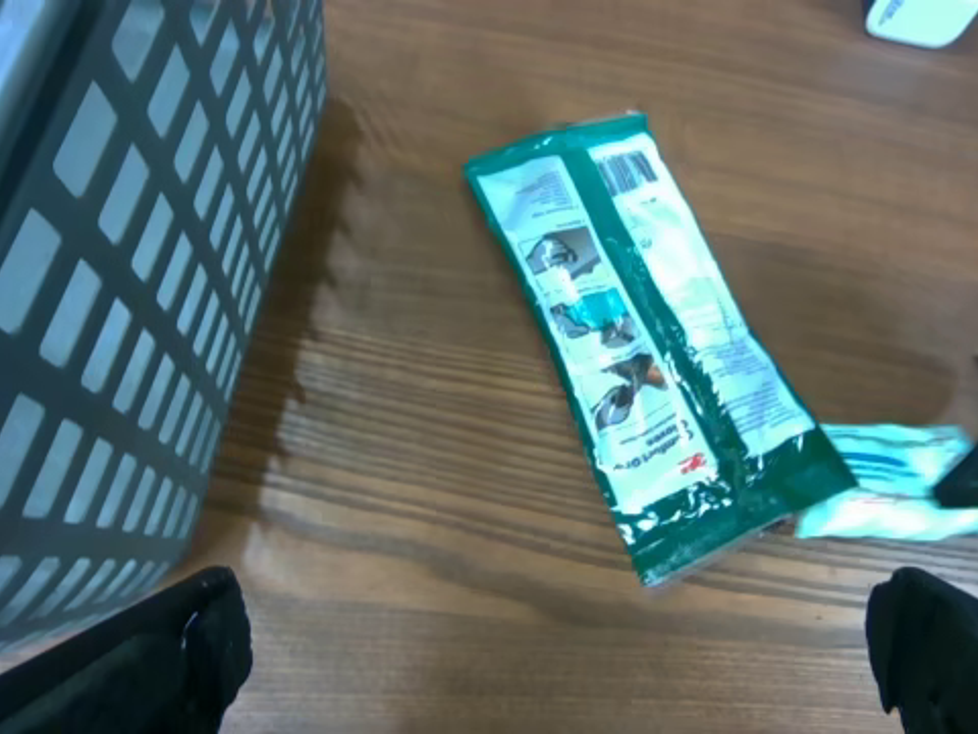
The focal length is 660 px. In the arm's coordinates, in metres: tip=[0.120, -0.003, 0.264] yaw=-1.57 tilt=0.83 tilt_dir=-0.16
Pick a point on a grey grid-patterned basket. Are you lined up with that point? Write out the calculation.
Grey grid-patterned basket: pixel (84, 347)
Spot straight below the gripper: (475, 611)
Error right in the picture ≈ -0.125 m
Error up in the picture ≈ 0.070 m
Picture right, in the arm's axes = (cos(yaw), sin(yaw)) = (cos(-1.57), sin(-1.57)) = (0.001, -1.000)
Picture up, in the arm's axes = (-sin(yaw), cos(yaw)) = (1.000, 0.001)
Move = error right * picture right + error up * picture up = -0.125 * (0.001, -1.000) + 0.070 * (1.000, 0.001) = (0.070, 0.125) m
Target = tip + move = (0.120, -0.003) + (0.070, 0.125) = (0.190, 0.122) m
Distance to move = sqrt(0.070^2 + 0.125^2) = 0.143 m
Lined up (within 0.02 m)? 0.143 >= 0.02, so no
